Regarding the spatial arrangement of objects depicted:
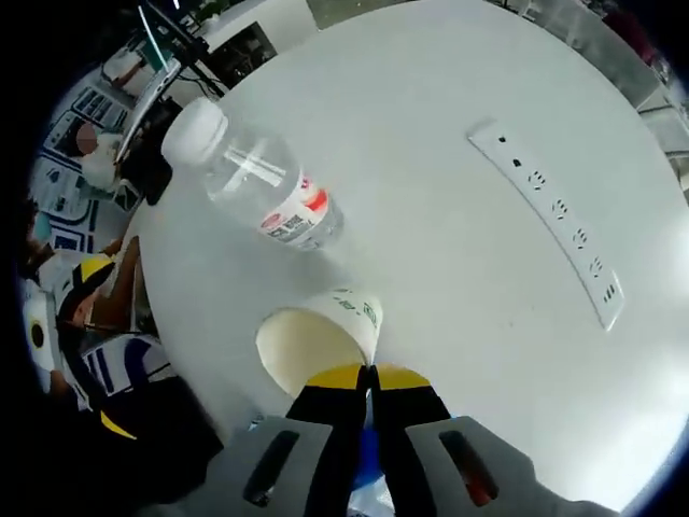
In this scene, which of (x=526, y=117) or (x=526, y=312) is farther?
(x=526, y=117)

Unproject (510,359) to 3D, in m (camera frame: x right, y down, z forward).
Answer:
(0.147, 0.098, 0.182)

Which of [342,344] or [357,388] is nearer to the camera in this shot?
[357,388]

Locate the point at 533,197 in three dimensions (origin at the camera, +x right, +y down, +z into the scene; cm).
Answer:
(18.7, -7.2, 19.6)

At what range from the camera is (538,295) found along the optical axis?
184 mm

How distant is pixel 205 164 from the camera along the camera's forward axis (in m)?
0.079

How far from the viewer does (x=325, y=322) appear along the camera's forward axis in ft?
0.380

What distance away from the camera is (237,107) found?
310 millimetres

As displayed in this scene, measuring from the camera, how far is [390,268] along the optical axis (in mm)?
218

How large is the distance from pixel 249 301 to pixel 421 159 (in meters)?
0.255

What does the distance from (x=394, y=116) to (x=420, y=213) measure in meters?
0.135

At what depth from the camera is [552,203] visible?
0.622 feet

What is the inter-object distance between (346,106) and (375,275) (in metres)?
0.230

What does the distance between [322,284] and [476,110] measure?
28.8 cm

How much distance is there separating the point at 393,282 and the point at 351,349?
0.364 feet

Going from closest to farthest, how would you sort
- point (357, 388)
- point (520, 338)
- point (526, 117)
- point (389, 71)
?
point (357, 388) → point (520, 338) → point (526, 117) → point (389, 71)

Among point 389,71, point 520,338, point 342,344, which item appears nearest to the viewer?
point 342,344

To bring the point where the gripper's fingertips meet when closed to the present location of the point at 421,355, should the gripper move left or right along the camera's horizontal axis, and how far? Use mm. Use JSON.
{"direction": "right", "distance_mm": 43}

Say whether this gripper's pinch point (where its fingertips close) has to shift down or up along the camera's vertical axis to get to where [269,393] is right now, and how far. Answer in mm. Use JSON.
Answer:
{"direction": "down", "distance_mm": 103}

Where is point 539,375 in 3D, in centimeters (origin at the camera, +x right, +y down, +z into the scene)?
(18.9, 12.2, 17.0)

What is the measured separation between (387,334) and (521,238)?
0.555 ft

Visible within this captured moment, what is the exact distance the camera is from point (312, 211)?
147 millimetres

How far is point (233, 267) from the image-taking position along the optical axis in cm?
25.5

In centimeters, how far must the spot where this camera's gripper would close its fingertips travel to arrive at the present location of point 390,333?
8.4

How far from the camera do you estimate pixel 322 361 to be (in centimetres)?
11.8

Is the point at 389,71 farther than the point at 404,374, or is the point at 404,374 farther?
the point at 389,71

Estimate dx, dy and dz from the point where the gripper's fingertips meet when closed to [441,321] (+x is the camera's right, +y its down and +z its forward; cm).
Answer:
(6.1, 0.0, 7.4)
